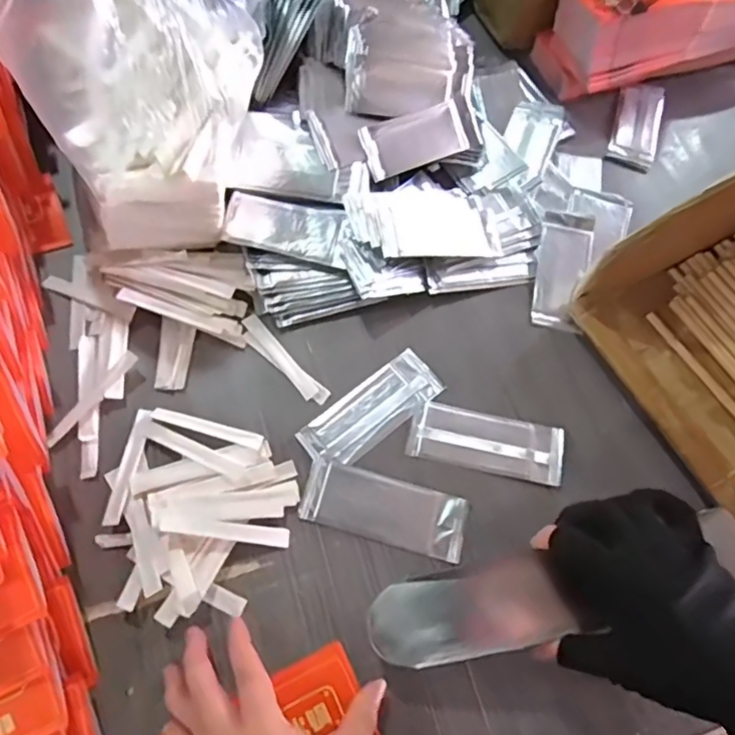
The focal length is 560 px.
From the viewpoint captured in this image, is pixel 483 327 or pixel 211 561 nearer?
pixel 211 561

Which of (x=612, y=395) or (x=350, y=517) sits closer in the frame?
(x=350, y=517)

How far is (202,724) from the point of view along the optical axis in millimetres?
341

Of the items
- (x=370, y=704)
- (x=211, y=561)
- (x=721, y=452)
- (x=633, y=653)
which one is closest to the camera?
(x=633, y=653)

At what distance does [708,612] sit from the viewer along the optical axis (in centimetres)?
31.6

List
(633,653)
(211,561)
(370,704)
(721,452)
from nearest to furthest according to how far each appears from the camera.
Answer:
(633,653)
(370,704)
(211,561)
(721,452)

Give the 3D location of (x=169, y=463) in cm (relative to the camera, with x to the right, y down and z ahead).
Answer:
(-15.1, 7.3, 42.8)

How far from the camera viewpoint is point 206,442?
428 millimetres

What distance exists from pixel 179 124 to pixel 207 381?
0.198m

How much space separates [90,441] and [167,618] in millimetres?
147

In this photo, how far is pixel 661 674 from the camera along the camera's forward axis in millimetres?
315

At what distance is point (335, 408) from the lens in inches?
18.14

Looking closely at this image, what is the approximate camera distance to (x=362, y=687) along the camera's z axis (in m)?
0.370

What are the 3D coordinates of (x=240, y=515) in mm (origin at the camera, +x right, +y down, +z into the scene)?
(-93, 108, 410)

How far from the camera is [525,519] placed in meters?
0.433

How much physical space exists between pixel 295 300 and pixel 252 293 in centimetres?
3.8

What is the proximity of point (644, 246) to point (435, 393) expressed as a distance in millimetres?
208

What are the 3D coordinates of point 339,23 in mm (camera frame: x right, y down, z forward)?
(-25, -311, 506)

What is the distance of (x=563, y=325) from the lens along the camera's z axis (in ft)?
1.666

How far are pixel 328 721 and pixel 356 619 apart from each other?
2.53 inches

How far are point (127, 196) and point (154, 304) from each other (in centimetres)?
9.3

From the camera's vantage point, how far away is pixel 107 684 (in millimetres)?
369

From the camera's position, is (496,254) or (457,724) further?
(496,254)
